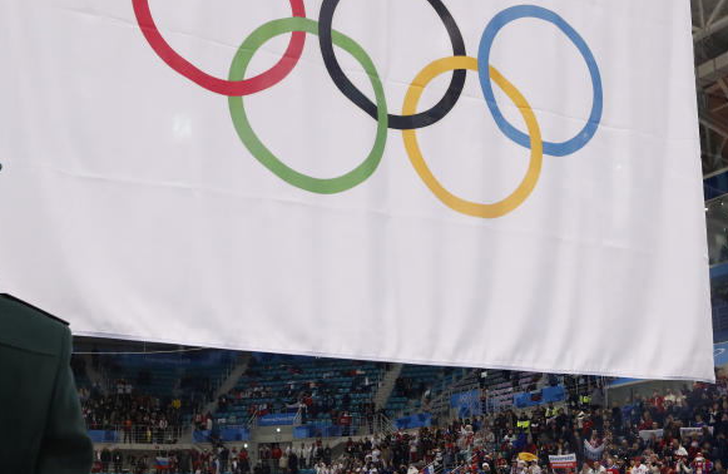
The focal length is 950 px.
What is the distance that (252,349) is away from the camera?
237 cm

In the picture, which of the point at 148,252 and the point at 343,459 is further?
the point at 343,459

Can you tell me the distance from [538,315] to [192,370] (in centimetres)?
3075

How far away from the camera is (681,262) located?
9.79 ft

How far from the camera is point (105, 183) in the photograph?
7.28 ft

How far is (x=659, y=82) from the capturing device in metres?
3.12

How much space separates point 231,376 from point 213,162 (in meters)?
30.4

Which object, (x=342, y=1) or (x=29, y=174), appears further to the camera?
(x=342, y=1)

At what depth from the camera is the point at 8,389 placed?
130cm

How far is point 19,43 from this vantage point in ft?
7.19

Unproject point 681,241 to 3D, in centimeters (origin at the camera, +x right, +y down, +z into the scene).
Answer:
(100, 1, 300)

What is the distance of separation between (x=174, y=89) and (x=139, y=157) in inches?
7.7

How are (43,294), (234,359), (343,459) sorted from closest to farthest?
(43,294) < (343,459) < (234,359)

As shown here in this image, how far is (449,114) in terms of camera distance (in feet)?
8.85

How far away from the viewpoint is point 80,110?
2.23m

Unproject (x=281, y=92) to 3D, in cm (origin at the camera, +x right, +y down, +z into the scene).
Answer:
(-21, -37, 247)

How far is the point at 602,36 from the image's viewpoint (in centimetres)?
305

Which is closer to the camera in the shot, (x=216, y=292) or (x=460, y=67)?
(x=216, y=292)

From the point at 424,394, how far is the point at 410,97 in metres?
25.2

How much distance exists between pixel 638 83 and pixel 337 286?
130 centimetres

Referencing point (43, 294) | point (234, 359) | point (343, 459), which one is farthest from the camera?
point (234, 359)

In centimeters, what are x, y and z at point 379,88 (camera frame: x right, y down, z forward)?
(4, -41, 262)

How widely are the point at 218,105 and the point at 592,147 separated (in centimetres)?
120
